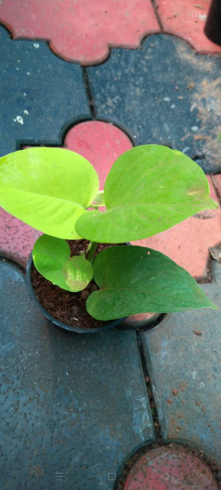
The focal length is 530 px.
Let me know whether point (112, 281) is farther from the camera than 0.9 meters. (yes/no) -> No
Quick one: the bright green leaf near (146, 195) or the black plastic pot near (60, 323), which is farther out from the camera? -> The black plastic pot
